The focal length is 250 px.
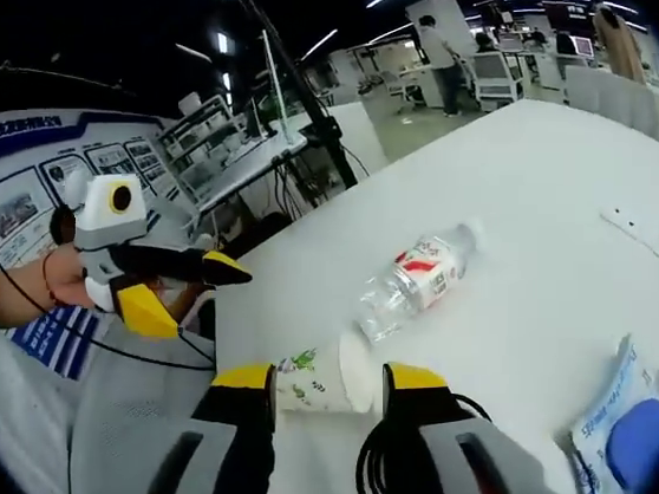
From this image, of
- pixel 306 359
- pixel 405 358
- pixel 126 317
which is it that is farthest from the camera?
pixel 405 358

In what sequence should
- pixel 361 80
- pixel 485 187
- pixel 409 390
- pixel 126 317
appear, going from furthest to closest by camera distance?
1. pixel 361 80
2. pixel 485 187
3. pixel 126 317
4. pixel 409 390

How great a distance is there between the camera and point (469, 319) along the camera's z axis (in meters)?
0.213

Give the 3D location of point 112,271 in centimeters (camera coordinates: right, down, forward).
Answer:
(-15.9, 1.7, 13.1)

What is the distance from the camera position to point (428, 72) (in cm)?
301.3

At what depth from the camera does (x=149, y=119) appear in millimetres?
3179

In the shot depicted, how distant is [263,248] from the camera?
1.655 ft

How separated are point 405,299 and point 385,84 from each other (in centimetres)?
511.6

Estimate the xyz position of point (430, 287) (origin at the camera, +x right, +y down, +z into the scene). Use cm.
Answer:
(9.6, 3.8, 22.2)

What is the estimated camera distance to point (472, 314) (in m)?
0.215

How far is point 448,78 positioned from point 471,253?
3.603m

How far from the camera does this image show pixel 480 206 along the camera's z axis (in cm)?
32.6

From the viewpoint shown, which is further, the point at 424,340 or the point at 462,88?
the point at 462,88

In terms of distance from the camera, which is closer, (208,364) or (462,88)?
(208,364)

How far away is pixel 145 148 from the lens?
2.802 m

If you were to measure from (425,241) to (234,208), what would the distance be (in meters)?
2.082

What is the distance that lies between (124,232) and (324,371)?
217 mm

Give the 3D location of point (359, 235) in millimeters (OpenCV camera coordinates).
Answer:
(48, -18, 398)

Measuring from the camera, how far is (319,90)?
15.817ft

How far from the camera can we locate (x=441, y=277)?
0.222 metres

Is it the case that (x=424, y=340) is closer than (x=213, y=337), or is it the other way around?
(x=424, y=340)

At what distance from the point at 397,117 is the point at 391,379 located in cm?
458.0

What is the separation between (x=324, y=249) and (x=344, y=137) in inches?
66.38
